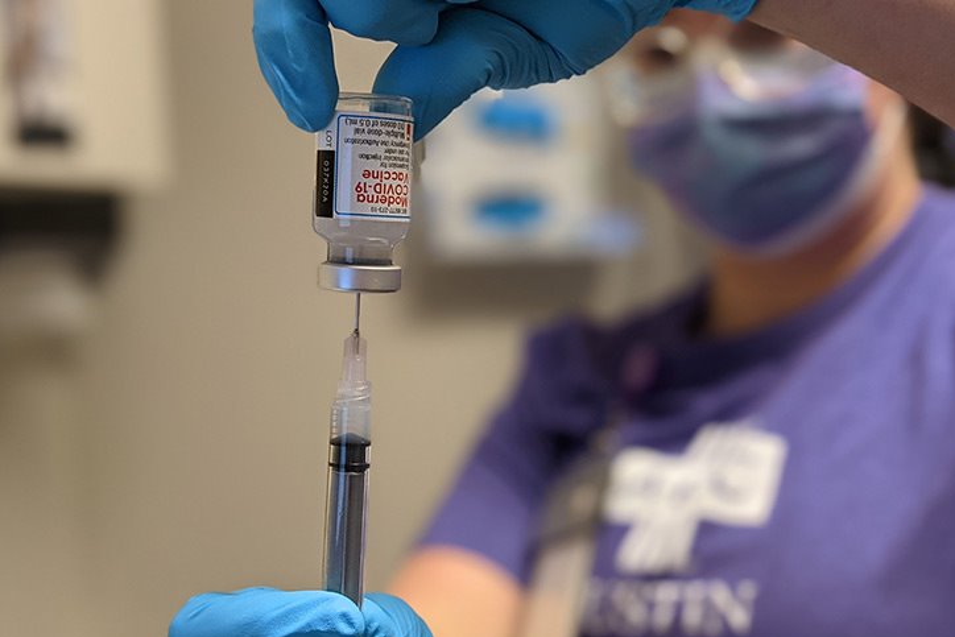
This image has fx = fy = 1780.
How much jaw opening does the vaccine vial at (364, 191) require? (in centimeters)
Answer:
2.2 centimeters.
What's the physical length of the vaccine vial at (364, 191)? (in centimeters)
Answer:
4.7 centimeters.
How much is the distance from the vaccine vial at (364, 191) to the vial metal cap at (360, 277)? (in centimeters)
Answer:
2.0 centimeters.
